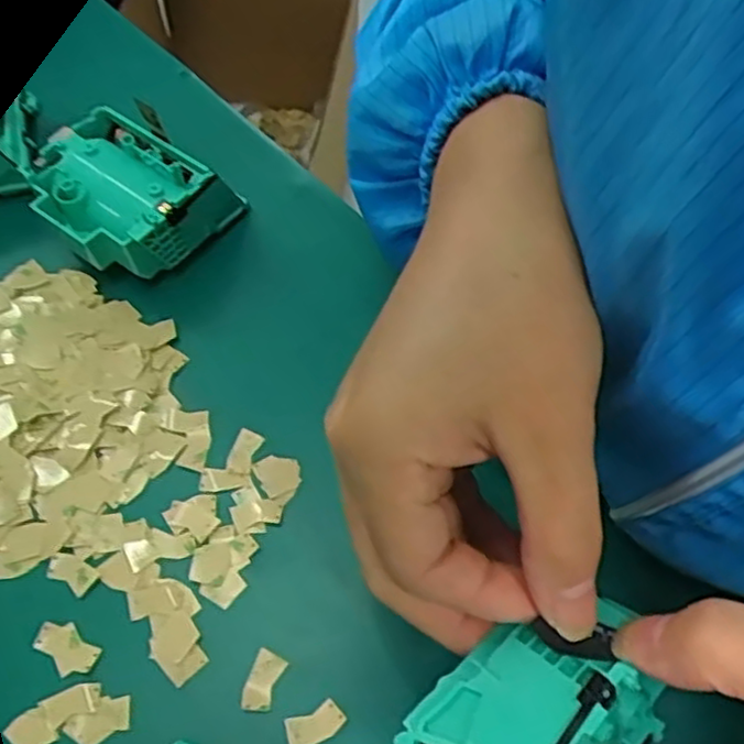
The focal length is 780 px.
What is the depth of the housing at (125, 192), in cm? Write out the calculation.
Edge pixels: (57, 131), (190, 256)
Physical span ~ 8.5 cm
Span in the image = sqrt((190 - 57)**2 + (256 - 131)**2) = 183 px
Depth = focal length * physical span / span in the image = 780 * 8.5 / 183 = 36.2 cm
